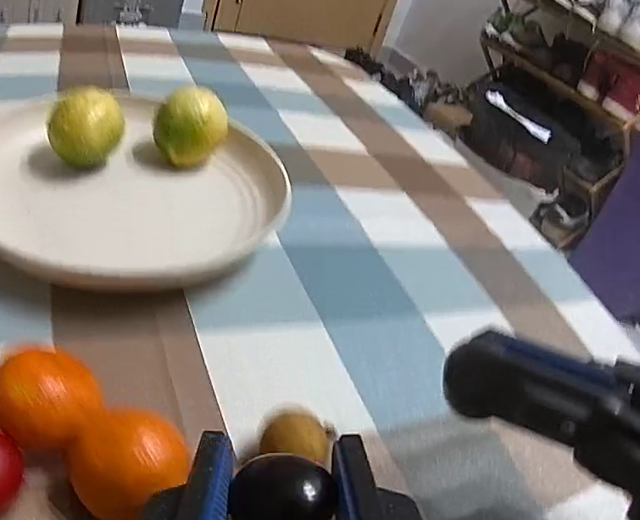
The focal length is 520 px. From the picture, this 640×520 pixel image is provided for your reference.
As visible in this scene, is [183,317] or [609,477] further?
[183,317]

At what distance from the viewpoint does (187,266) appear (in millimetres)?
225

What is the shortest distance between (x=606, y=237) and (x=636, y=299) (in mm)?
197

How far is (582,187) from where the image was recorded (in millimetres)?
1404

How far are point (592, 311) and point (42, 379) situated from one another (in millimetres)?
382

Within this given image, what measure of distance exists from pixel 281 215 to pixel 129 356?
0.370 feet

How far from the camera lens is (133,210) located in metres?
0.282

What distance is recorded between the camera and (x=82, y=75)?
1.387 ft

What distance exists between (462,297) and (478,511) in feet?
0.497

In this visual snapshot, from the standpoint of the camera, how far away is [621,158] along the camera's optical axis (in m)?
1.375

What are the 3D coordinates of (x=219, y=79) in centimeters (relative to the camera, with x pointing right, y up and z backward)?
(-9.8, 18.3, -49.7)

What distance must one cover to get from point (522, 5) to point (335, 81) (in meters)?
1.504

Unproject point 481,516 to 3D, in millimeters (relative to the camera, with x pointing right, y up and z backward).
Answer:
(72, -109, -199)

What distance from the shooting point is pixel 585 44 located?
1447 millimetres

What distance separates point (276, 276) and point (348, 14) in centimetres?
246.7

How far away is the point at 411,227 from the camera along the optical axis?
14.71 inches

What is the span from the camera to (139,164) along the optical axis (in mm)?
319

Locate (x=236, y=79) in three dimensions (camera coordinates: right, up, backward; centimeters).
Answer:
(-8.3, 18.6, -50.8)

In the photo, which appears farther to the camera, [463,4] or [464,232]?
[463,4]

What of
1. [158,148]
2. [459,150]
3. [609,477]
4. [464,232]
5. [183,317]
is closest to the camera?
[609,477]

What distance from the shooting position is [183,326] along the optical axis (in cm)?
23.2

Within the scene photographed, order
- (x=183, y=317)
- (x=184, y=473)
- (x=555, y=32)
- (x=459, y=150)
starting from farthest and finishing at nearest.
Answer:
(x=555, y=32)
(x=459, y=150)
(x=183, y=317)
(x=184, y=473)

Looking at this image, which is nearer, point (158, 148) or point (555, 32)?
point (158, 148)
